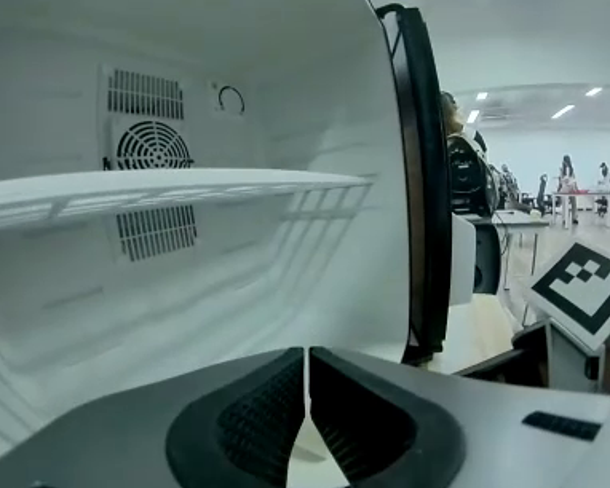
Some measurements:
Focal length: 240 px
Looking at the dark door seal seen at column 412, row 179 and the fan vent seen at column 152, row 142, the one further back is the dark door seal.
Seen from the camera, pixel column 257, row 321 lies further off than pixel column 459, row 246 by about 48 mm.
For pixel column 174, row 115 versus pixel column 316, row 318, closer to the camera is pixel column 174, row 115.
Looking through the camera, pixel column 411, row 55 is about 239 mm away.
